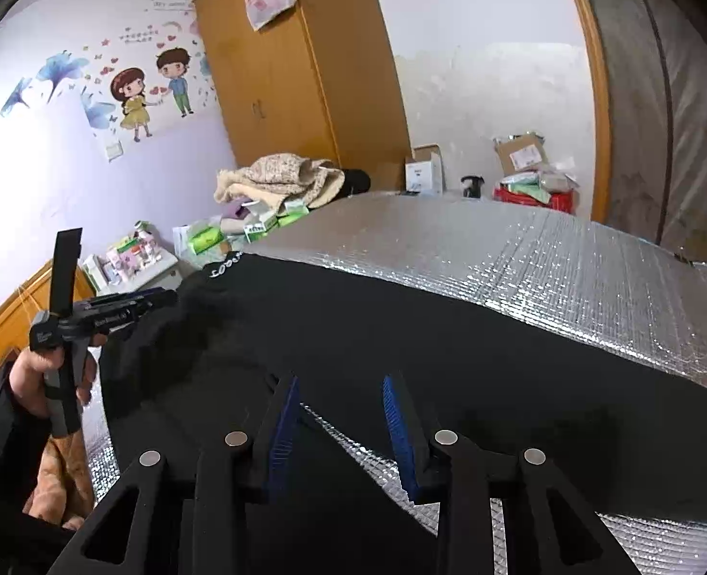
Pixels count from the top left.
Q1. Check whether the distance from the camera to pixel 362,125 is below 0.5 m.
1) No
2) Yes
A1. 1) No

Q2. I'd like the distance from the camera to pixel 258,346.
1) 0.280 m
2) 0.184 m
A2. 1) 0.280 m

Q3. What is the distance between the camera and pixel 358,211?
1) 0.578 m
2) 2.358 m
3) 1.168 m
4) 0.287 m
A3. 1) 0.578 m

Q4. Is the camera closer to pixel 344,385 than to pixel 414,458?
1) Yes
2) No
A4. 2) No

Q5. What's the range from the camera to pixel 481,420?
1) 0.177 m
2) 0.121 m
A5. 1) 0.177 m

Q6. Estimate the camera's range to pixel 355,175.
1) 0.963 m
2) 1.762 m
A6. 1) 0.963 m

